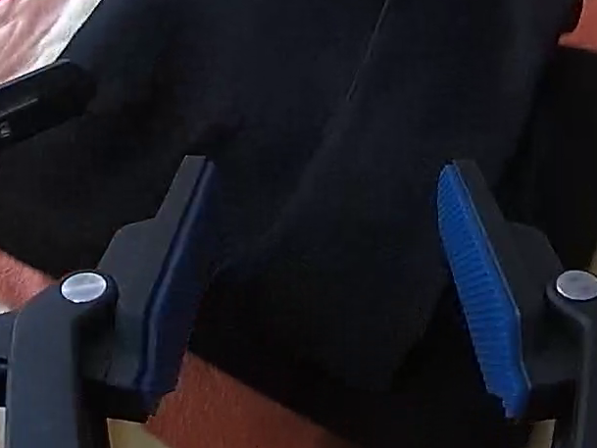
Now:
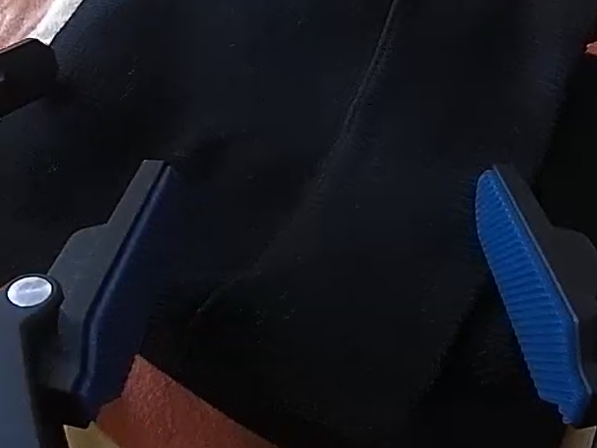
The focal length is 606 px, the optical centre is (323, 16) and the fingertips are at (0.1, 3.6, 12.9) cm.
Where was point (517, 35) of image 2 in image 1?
[496, 31]
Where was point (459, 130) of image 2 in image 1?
[441, 117]
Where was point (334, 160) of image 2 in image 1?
[332, 144]
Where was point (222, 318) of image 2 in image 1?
[231, 290]
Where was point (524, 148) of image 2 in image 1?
[500, 133]
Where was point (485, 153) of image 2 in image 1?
[463, 137]
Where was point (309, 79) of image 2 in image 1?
[310, 72]
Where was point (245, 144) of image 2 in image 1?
[253, 132]
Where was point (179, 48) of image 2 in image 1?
[192, 46]
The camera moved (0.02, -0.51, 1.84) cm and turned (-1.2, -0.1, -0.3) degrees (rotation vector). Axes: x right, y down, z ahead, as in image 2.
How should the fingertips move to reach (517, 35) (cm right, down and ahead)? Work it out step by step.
In image 1: (496, 31)
Lens distortion: small
Without the rotation = (496, 31) rotated by (1.2, 0.1, 0.3) degrees = (497, 19)
Parallax in x = 497 - 517 = -20 px
Pixels from centre = 497 - 323 = 174 px
Depth = (focal length · move right - pixels from centre · move ahead) / parallax = (606 · 0.02 - 174 · 1.84) / (-20) = (12.12 - 320.16) / (-20) = -308.04 / (-20) = 15.4 cm
Right of the camera ≈ 5.1 cm
Down from the camera ≈ 0.5 cm
Offset = (right, down, depth) - fingertips = (5.1, 0.5, 15.4) - (0.1, 3.6, 12.9) = (5.0, -3.1, 2.5) cm
Is that point where the fingertips would close? no
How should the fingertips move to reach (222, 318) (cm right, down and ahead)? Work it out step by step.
In image 1: (231, 290)
Lens distortion: too large to triangulate
Depth by eye ≈ 12.8 cm
Right of the camera ≈ -2.4 cm
Down from the camera ≈ 7.1 cm
Offset = (right, down, depth) - fingertips = (-2.4, 7.1, 12.8) - (0.1, 3.6, 12.9) = (-2.5, 3.5, -0.1) cm
Is that point where the fingertips would close? no
